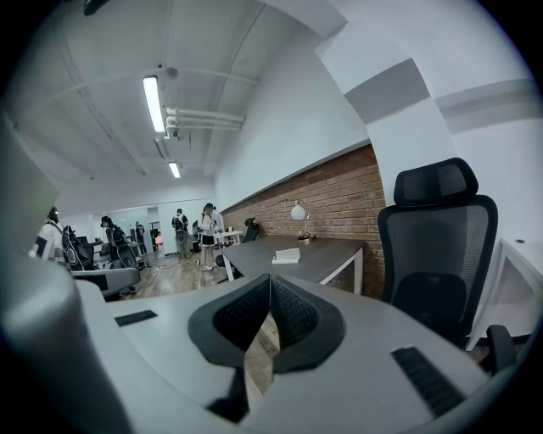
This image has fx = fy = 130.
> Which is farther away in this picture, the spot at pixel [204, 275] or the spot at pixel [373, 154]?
the spot at pixel [204, 275]
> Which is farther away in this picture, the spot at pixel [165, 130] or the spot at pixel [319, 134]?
the spot at pixel [165, 130]
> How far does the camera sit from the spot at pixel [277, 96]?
116.9 cm
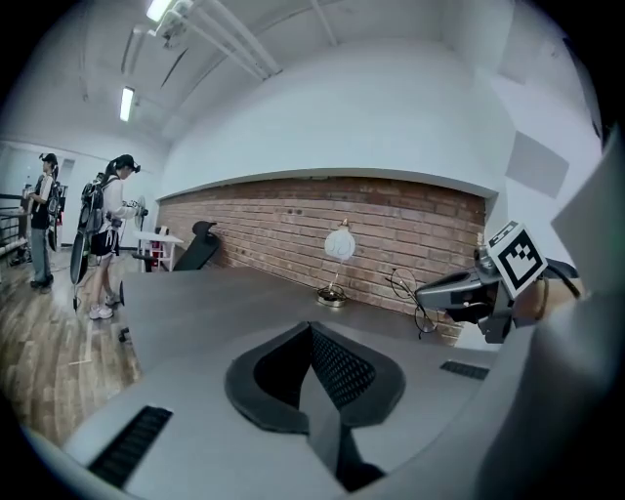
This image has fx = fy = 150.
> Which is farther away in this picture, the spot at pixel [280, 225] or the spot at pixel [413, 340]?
the spot at pixel [280, 225]
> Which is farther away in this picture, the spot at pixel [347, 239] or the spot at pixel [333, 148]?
the spot at pixel [333, 148]
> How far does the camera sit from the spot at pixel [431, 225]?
61.4 cm
